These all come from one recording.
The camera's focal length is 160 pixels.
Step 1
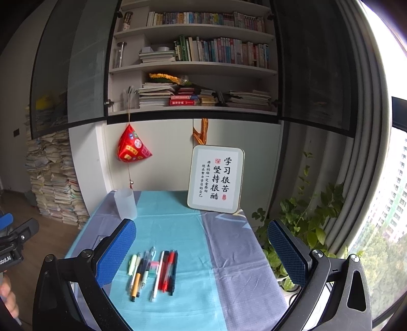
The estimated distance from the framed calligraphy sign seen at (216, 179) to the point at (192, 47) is 830 mm.
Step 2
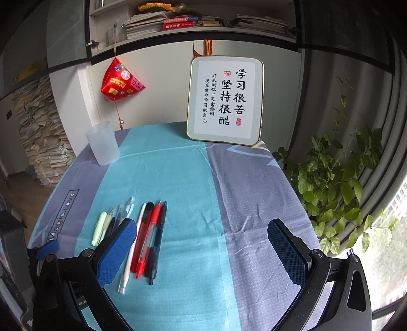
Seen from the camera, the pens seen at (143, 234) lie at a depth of 208 mm.
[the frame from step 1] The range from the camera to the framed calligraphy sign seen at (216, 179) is 565 mm.
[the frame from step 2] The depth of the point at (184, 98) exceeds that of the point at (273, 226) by 554 mm.
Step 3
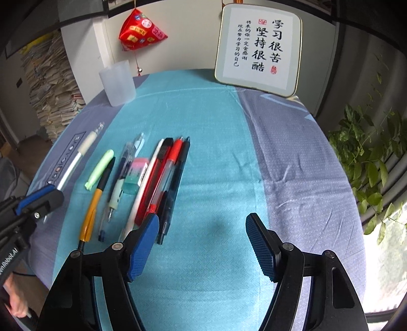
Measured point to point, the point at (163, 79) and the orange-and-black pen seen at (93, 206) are 372 mm apart.
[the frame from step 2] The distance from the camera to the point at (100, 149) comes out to 326 mm.
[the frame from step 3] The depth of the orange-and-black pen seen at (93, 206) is 148 mm.
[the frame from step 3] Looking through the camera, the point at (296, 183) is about 159 mm away.
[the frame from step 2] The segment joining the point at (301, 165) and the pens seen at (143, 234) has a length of 504 mm.
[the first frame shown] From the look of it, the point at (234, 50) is 756 mm from the camera.
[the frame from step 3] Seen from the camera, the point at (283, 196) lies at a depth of 150 mm.
